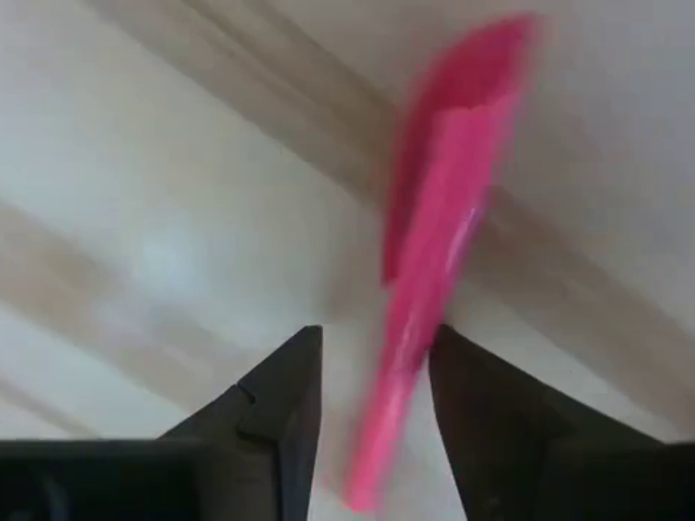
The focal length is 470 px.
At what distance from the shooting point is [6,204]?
4.28 inches

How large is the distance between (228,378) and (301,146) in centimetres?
7.2

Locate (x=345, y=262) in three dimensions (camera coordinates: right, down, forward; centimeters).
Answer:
(-0.1, 0.0, 10.3)

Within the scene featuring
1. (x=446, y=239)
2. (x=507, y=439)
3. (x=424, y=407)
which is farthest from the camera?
(x=424, y=407)

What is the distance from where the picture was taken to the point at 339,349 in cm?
11.7

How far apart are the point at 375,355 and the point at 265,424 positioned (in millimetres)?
58

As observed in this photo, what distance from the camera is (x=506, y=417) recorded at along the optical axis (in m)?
0.069

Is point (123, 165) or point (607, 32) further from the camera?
point (123, 165)

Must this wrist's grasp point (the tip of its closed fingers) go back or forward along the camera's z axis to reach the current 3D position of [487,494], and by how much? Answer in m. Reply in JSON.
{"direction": "back", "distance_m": 0.034}

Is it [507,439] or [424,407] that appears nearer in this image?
[507,439]

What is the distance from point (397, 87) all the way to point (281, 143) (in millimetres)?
24

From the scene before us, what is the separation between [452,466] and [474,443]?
0.013 m

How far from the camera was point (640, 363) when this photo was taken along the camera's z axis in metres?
0.105

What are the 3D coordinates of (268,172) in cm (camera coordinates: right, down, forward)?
(-1.6, -1.8, 9.4)

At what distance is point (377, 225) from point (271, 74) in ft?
0.115

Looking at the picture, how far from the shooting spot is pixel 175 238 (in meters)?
0.107

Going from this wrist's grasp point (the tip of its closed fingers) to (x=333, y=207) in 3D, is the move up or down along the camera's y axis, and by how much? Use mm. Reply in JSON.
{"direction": "up", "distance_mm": 30}

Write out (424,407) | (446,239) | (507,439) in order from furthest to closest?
(424,407) → (446,239) → (507,439)

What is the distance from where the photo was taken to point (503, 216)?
0.092 meters

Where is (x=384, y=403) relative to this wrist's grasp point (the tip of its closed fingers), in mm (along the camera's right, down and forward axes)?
(3, 18, 15)

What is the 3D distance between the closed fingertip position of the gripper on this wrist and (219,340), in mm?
42

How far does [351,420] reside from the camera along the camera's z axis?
131 millimetres

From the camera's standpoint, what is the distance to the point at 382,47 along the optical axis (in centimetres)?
7.9

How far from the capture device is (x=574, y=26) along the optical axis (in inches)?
2.88

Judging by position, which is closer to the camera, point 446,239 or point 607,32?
point 607,32

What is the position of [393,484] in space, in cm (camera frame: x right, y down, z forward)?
(1.4, 6.9, 14.6)
